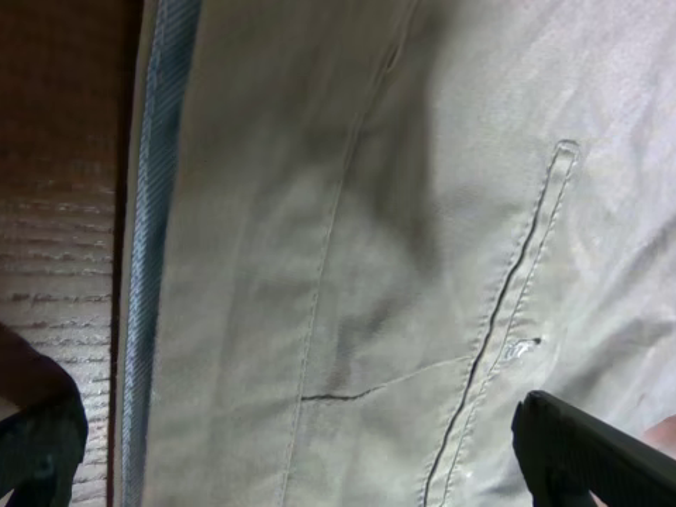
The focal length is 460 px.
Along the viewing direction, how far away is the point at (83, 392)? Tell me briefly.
9.0 cm.
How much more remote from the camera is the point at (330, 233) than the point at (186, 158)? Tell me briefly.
The point at (330, 233) is 2.6 cm farther back.
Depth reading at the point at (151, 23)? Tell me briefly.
Maybe 7.3 cm.
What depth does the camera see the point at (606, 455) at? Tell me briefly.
7.3 cm.
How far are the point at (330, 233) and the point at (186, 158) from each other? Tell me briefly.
About 4.0 cm, straight-line.
